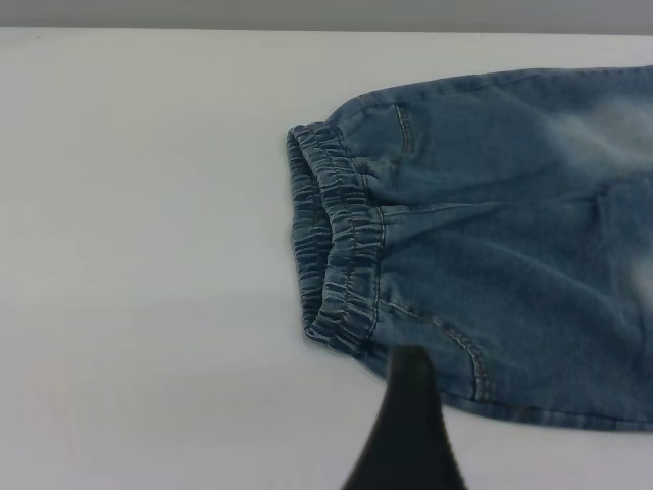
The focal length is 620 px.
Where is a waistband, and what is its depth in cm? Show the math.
Pixel: (337, 227)
Opposite edges: (293, 241), (383, 236)
Apparent size = √((383 − 293)² + (241 − 236)²) = 90 px
True size ≈ 7.5 cm
Distance = focal length × true size ÷ apparent size = 620 × 7.5 ÷ 90 = 51.7 cm
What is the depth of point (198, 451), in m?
0.420
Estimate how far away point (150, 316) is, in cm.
47.9
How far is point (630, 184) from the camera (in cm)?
57.1
